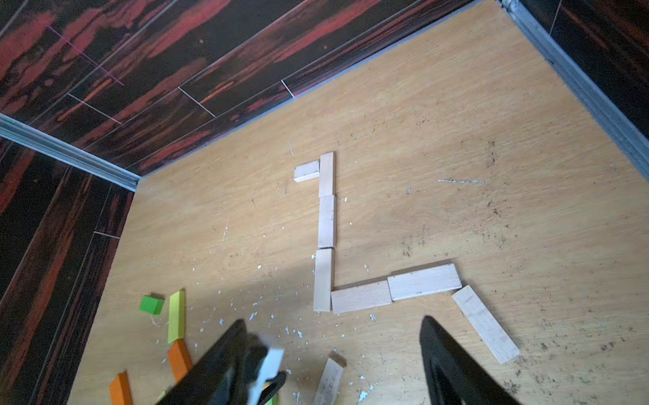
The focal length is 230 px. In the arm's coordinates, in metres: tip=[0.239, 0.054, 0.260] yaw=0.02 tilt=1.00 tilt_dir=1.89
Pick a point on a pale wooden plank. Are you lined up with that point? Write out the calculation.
Pale wooden plank: at (433, 280)
Going straight down, the gripper lands at: (409, 327)
Error right in the image: about 0.040 m
Error up in the image: about 0.051 m
Image right, in the arm's axes = (cos(yaw), sin(yaw)) = (cos(0.02), sin(0.02)) = (1.000, 0.020)
Image up, in the arm's axes = (-sin(yaw), cos(yaw)) = (-0.020, 1.000)
Move = error right * image right + error up * image up = 0.040 * (1.000, 0.020) + 0.051 * (-0.020, 1.000) = (0.039, 0.052) m
Target = tip + move = (0.239, 0.054) + (0.039, 0.052) = (0.278, 0.106) m
Distance to move = sqrt(0.039^2 + 0.052^2) = 0.065 m
Lined up (within 0.02 m)? 0.065 >= 0.02, so no
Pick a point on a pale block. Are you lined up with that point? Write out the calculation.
Pale block: at (483, 321)
Going straight down, the gripper lands at: (409, 327)
Error right in the image: about 0.084 m
Error up in the image: about 0.007 m
Image right, in the arm's axes = (cos(yaw), sin(yaw)) = (cos(0.02), sin(0.02)) = (1.000, 0.020)
Image up, in the arm's axes = (-sin(yaw), cos(yaw)) = (-0.020, 1.000)
Move = error right * image right + error up * image up = 0.084 * (1.000, 0.020) + 0.007 * (-0.020, 1.000) = (0.084, 0.009) m
Target = tip + move = (0.239, 0.054) + (0.084, 0.009) = (0.323, 0.063) m
Distance to move = sqrt(0.084^2 + 0.009^2) = 0.084 m
Lined up (within 0.02 m)? 0.084 >= 0.02, so no
